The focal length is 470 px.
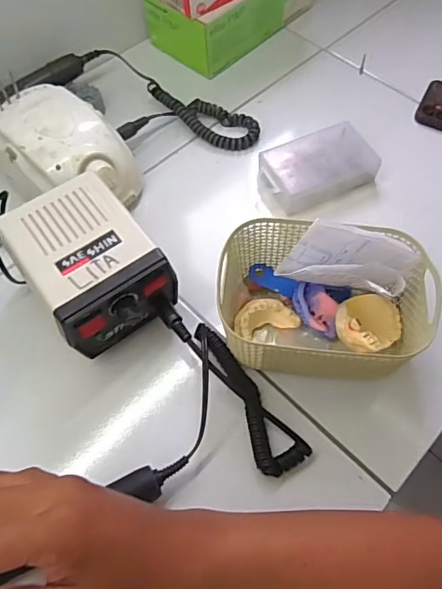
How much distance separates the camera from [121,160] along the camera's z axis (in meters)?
0.480

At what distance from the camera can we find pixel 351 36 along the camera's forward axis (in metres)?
0.644

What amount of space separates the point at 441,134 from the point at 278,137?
195 mm

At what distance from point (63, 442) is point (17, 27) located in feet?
1.573

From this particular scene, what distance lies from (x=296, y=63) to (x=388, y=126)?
15.6 cm

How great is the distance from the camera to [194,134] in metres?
0.554

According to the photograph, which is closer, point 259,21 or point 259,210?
point 259,210

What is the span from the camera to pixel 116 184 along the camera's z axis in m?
0.472

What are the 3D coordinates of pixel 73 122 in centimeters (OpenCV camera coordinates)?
(-14.5, -17.2, 47.1)

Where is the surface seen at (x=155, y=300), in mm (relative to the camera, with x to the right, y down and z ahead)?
(-58, 5, 429)

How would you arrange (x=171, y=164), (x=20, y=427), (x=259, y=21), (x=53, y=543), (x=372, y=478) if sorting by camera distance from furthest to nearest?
(x=259, y=21) > (x=171, y=164) > (x=20, y=427) > (x=372, y=478) > (x=53, y=543)

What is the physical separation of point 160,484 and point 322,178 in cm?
32.8

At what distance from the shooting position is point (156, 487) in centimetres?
36.4

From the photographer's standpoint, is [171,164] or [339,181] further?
[171,164]

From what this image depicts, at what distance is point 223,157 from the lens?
0.546 meters

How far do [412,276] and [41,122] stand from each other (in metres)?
0.379

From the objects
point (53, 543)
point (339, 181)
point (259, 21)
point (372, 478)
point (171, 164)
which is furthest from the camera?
point (259, 21)

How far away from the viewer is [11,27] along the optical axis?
1.827 feet

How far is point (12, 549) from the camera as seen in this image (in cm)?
23.0

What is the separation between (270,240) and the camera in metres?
0.418

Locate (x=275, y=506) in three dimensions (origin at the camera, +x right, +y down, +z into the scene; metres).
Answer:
(0.043, 0.166, 0.370)

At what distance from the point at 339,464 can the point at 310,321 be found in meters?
0.121

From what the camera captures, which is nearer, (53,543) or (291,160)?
(53,543)
